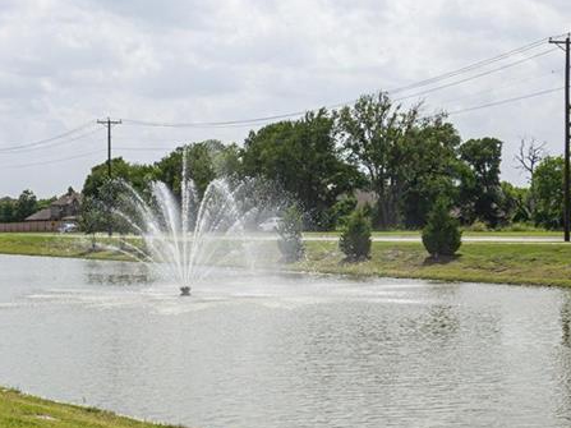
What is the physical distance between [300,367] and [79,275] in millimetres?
43060

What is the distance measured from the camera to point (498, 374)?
74.5 feet

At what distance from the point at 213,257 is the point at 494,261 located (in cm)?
2678

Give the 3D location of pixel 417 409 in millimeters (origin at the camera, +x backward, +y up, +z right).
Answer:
(-18747, -3741, 2485)

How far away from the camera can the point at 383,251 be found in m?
68.4

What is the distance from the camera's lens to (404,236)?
79484 mm

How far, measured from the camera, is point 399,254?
218ft

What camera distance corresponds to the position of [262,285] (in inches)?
2033

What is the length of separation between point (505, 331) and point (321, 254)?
40.4 m

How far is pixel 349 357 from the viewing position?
82.6 feet

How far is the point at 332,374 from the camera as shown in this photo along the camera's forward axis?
22.4 metres

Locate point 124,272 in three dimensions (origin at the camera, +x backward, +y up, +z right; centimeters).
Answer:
(-6581, -406, -1110)

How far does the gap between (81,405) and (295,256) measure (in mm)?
54057

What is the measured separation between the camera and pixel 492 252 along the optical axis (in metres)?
59.6

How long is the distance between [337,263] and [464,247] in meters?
8.55

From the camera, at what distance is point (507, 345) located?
91.3ft

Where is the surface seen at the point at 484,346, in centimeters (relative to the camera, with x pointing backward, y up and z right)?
(-2749, -370, 547)
